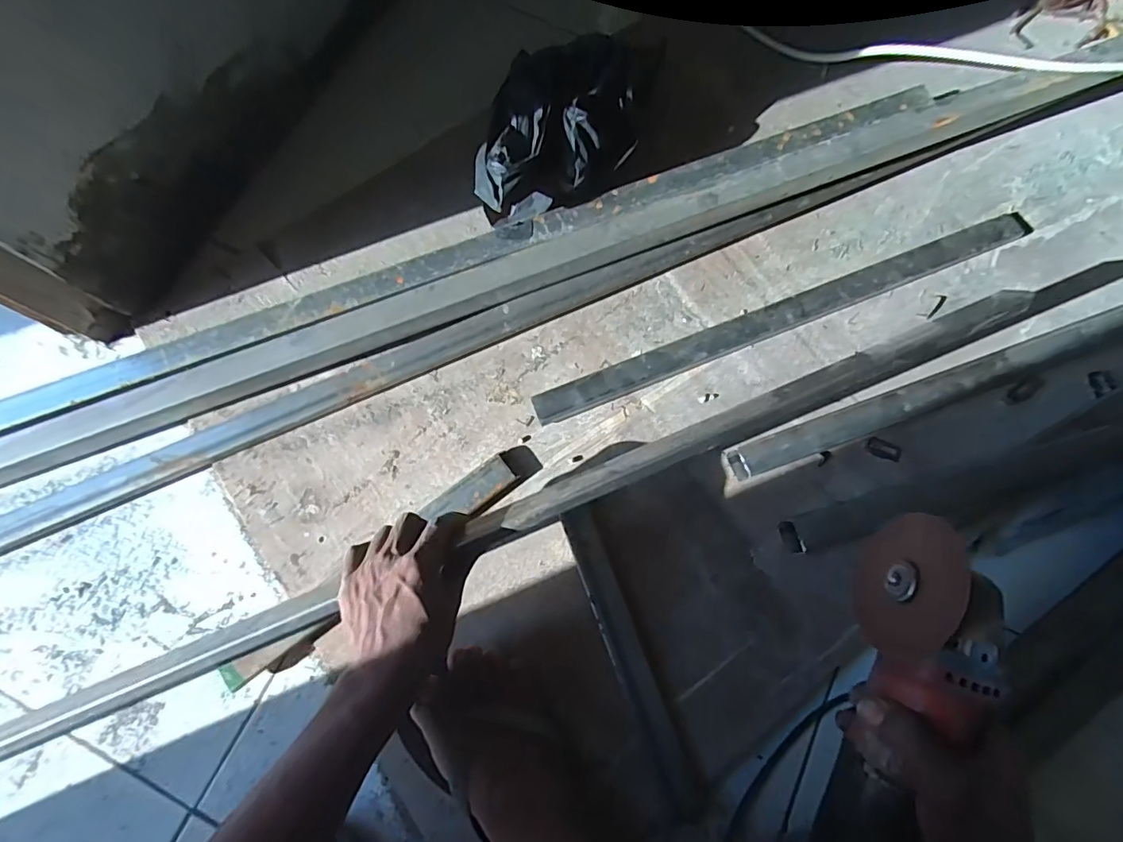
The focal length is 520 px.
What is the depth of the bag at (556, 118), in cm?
57.4
